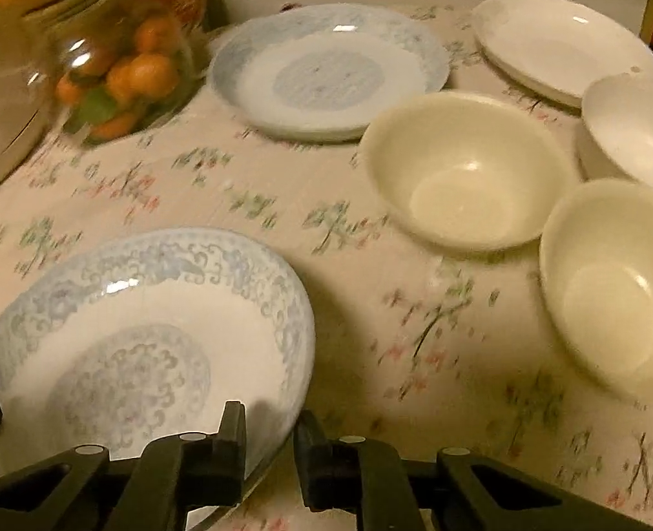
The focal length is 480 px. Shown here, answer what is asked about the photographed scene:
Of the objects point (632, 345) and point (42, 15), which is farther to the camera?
point (42, 15)

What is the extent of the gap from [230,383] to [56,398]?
7.9cm

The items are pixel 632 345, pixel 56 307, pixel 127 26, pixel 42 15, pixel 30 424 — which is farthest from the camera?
pixel 127 26

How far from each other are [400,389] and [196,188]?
0.182 metres

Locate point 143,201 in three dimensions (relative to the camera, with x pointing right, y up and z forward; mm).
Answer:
(-121, 44, 302)

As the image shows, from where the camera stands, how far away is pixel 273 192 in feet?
0.971

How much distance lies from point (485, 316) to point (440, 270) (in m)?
0.035

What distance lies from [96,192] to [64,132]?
9.8cm

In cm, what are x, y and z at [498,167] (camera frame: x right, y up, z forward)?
(10.4, 5.9, 27.2)

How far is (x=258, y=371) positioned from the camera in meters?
0.160

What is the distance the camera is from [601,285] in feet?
0.783

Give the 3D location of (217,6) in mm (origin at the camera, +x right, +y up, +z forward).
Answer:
(-106, 275, 441)

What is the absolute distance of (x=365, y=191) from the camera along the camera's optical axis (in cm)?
29.1

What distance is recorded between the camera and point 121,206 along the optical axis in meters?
0.302

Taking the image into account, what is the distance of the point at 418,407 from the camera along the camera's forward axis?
0.214m

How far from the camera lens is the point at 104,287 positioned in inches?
7.74

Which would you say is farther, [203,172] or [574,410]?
[203,172]

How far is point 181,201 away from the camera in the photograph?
0.299 meters

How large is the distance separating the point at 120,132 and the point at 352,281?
0.711 feet

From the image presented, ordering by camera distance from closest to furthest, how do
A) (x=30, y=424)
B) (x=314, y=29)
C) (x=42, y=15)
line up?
(x=30, y=424) < (x=42, y=15) < (x=314, y=29)

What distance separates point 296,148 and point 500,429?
0.709 feet

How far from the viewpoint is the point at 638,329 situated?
22.2cm

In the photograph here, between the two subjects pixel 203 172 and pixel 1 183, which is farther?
pixel 1 183
